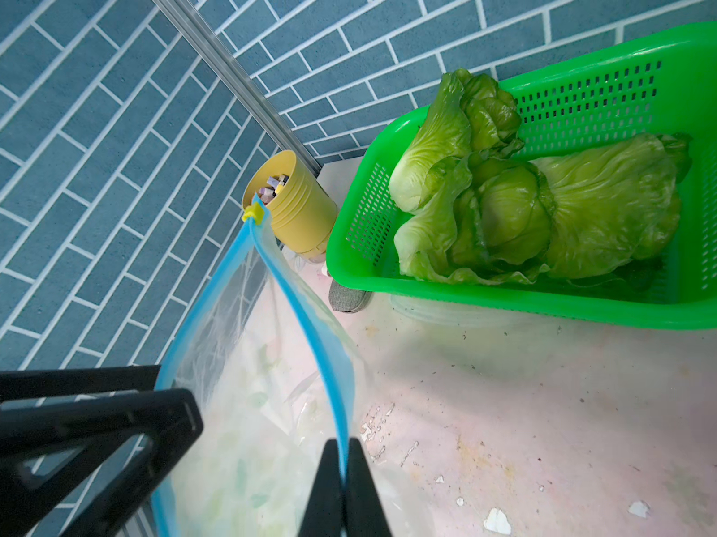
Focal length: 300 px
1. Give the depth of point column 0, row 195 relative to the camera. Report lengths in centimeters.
36.4 cm
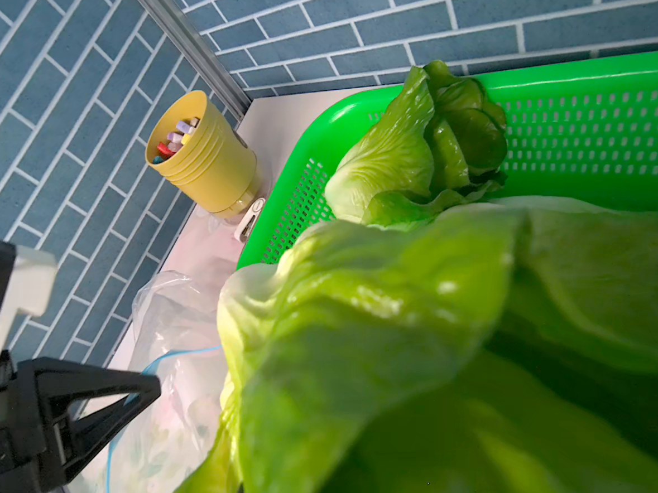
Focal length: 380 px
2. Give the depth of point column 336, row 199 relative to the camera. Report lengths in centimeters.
41.8 cm
